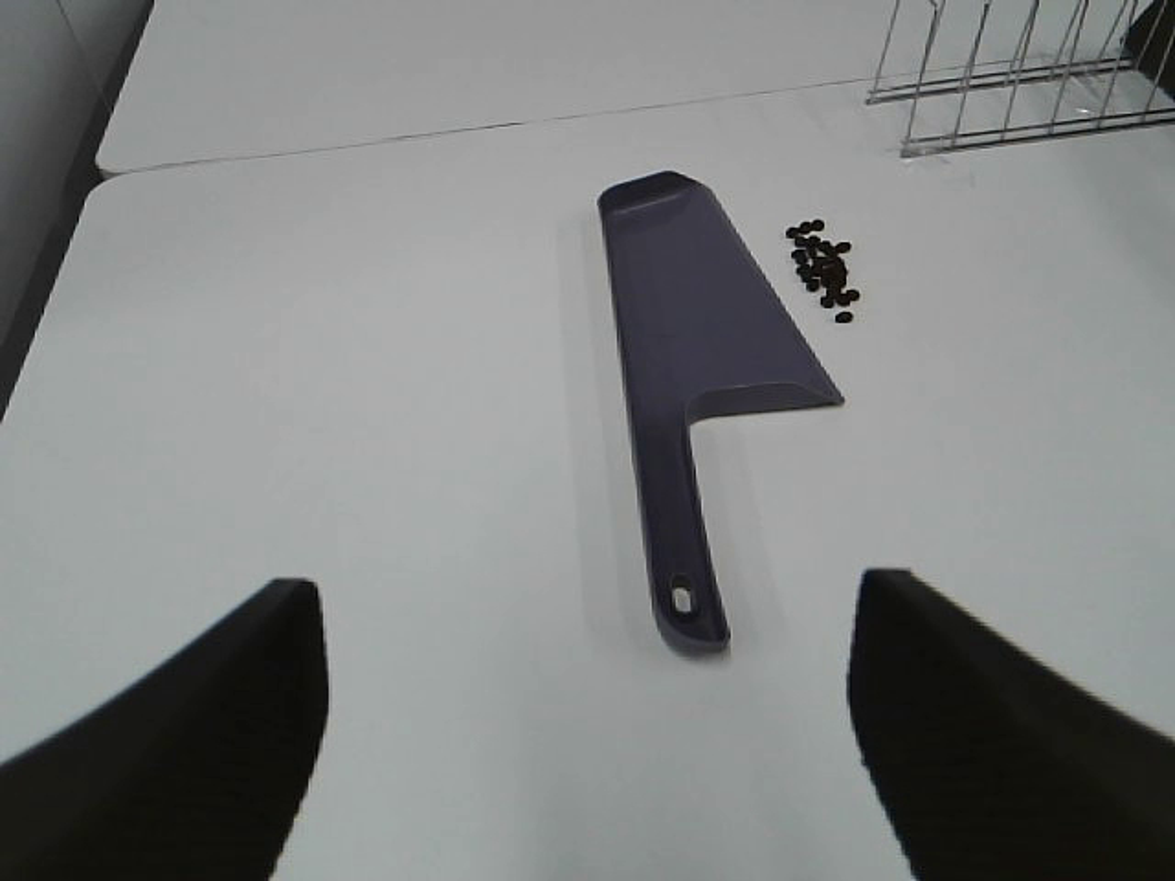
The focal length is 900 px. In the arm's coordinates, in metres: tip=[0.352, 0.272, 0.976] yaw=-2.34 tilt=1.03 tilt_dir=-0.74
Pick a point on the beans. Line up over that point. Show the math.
Beans: at (825, 268)
Where the gripper would land: below the image
Gap right in the image ≈ 0.133 m
Gap up in the image ≈ 0.329 m
Image right, in the arm's axes = (cos(yaw), sin(yaw)) = (cos(-2.34), sin(-2.34)) = (-0.696, -0.718)
Image up, in the arm's axes = (-sin(yaw), cos(yaw)) = (0.718, -0.696)
Move = gap right * image right + gap up * image up = 0.133 * (-0.696, -0.718) + 0.329 * (0.718, -0.696) = (0.144, -0.324) m
New position = tip + move = (0.352, 0.272) + (0.144, -0.324) = (0.496, -0.052) m
Length of the move = sqrt(0.144^2 + (-0.324)^2) = 0.355 m
Lined up before moving (within 0.02 m)? 0.355 >= 0.02, so no
